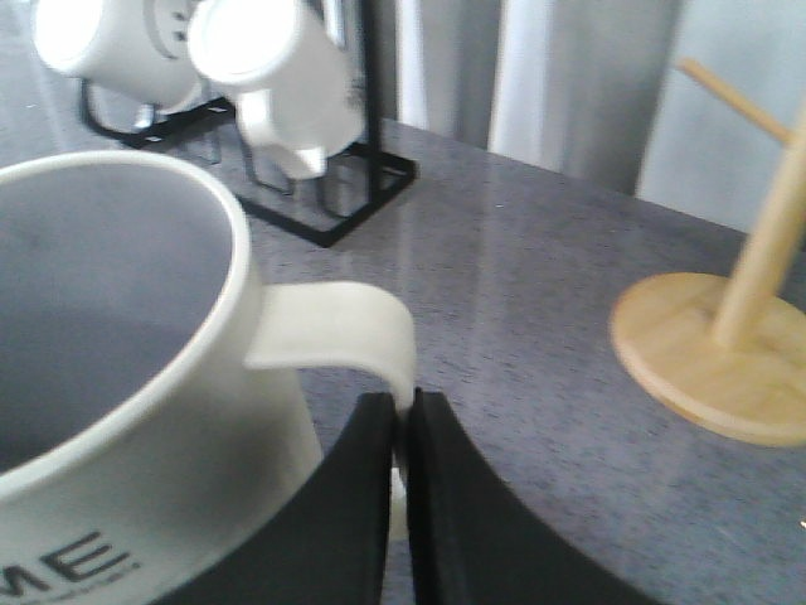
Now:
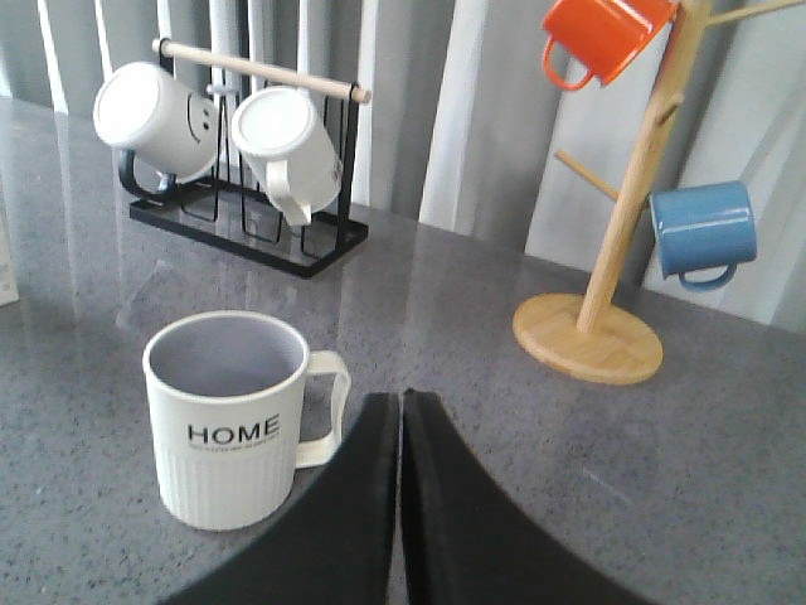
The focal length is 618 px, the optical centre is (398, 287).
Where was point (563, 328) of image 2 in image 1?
[691, 339]
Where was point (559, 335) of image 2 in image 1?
[684, 353]
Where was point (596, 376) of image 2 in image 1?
[743, 428]
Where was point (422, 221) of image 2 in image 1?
[492, 150]
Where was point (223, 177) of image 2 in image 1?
hidden
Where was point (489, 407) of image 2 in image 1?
[566, 488]
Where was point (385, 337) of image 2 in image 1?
[420, 350]
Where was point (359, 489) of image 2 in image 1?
on the gripper
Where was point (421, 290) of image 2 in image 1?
[480, 266]
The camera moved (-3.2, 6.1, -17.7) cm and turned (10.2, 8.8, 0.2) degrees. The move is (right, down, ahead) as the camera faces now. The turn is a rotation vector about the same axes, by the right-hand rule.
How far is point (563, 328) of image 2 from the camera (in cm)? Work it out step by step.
In image 1: (691, 339)
Lens distortion: small
Without the rotation = (691, 339) rotated by (-10.2, -8.8, -0.2) degrees = (589, 446)
Disparity in y = 446 - 328 = 118 px
Pixels from centre = 446 - 287 = 159 px
Depth = (focal length * move down - pixels from centre * move ahead) / disparity = (618 * 6.1 - 159 * (-17.7)) / 118 = (3769.8 - (-2814.3)) / 118 = 6584.1 / 118 = 55.8 cm
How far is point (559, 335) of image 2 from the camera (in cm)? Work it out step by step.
In image 1: (684, 353)
Lens distortion: small
Without the rotation = (684, 353) rotated by (-10.2, -8.8, -0.2) degrees = (583, 460)
Disparity in y = 460 - 335 = 125 px
Pixels from centre = 460 - 287 = 173 px
Depth = (focal length * move down - pixels from centre * move ahead) / disparity = (618 * 6.1 - 173 * (-17.7)) / 125 = (3769.8 - (-3062.1)) / 125 = 6831.9 / 125 = 54.7 cm
